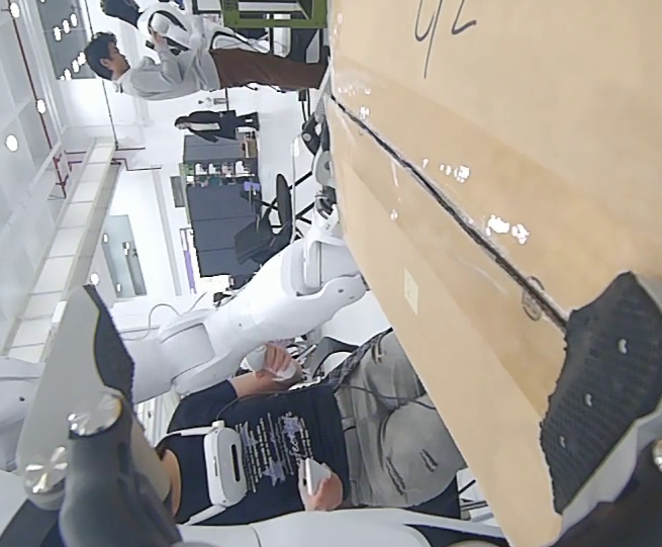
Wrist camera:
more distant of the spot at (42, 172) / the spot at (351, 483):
The spot at (42, 172)
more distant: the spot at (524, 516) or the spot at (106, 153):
The spot at (106, 153)
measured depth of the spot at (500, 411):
6.7in
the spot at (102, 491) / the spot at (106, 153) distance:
278.5in
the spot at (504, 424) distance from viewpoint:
6.6in
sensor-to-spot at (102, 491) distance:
2.9in
